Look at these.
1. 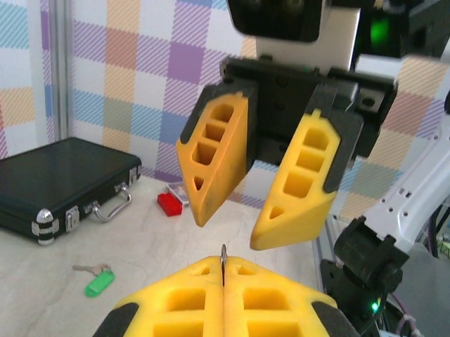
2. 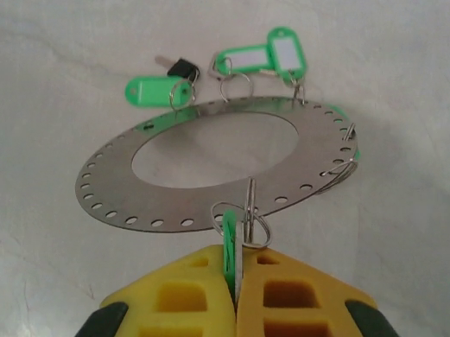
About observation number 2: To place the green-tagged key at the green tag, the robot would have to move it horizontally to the right in the image.
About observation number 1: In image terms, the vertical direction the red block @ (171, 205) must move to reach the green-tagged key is down.
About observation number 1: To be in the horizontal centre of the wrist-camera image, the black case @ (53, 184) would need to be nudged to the right.
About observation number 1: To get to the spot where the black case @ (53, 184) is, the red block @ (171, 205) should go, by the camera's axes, 19.0 centimetres left, 5.1 centimetres up and 10.7 centimetres back.
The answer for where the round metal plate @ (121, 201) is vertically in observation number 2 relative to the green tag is down.
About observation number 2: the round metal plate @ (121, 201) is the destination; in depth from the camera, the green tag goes closer
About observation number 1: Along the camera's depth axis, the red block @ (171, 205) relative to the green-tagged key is farther.
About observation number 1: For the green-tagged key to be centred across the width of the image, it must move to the right.
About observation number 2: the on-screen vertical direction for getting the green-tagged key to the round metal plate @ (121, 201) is down
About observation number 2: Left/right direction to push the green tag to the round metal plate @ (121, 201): left.
